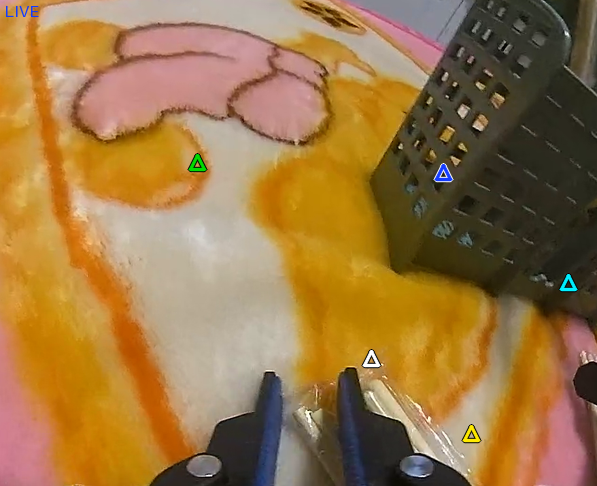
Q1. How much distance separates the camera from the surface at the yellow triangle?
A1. 0.132 meters

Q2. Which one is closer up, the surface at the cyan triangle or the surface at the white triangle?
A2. the surface at the white triangle

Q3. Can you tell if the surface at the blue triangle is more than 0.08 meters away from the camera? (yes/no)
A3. yes

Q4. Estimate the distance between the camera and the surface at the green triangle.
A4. 0.168 meters

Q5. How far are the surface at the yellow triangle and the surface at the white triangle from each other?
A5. 0.049 meters

